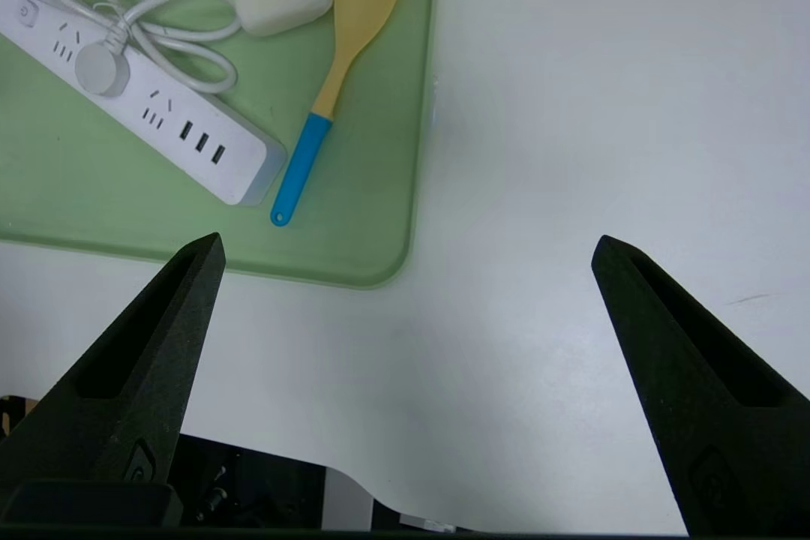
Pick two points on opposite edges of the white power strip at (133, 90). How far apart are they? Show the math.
True size: about 4.7 cm
Endpoints: (114, 118), (153, 63)
Size in pixels = sqrt((153 - 114)^2 + (118 - 63)^2) = 67 px
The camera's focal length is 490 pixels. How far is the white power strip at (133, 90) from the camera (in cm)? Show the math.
Distance = focal length * true size / size in pixels = 490 * 4.7 / 67 = 34.4 cm
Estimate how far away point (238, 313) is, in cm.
36.7
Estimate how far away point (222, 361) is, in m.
0.38
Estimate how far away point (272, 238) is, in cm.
35.1
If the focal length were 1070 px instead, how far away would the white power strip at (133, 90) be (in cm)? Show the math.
Distance = focal length * true size / size in pixels = 1070 * 4.7 / 67 = 75.1 cm
